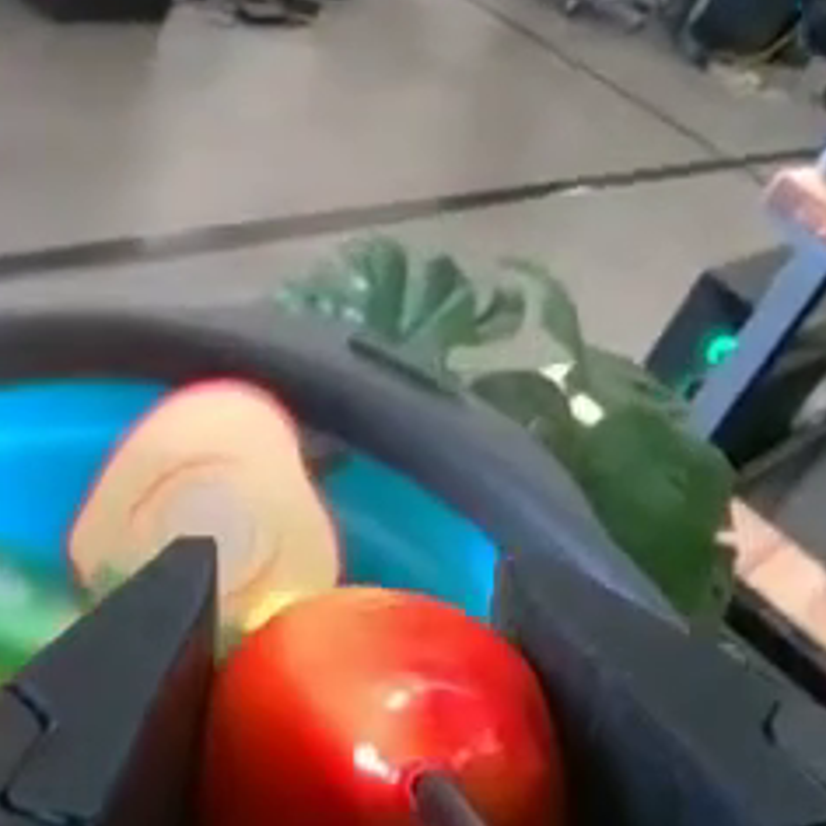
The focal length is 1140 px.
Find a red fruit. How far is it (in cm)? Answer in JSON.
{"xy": [376, 691], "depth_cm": 8.0}
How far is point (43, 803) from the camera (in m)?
0.061
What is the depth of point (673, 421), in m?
0.330
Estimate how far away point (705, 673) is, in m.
0.077
